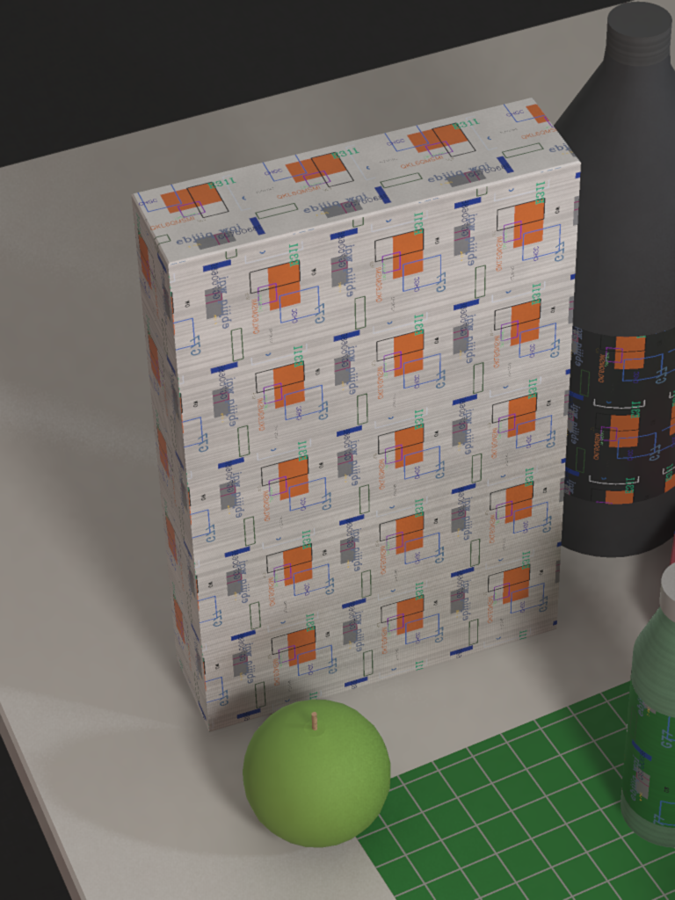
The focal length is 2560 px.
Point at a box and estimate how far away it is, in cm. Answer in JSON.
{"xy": [361, 404], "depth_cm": 117.1}
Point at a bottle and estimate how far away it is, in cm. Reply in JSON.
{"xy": [623, 294], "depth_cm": 124.2}
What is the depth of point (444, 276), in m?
1.138
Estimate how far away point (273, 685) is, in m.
1.276
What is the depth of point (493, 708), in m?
1.290
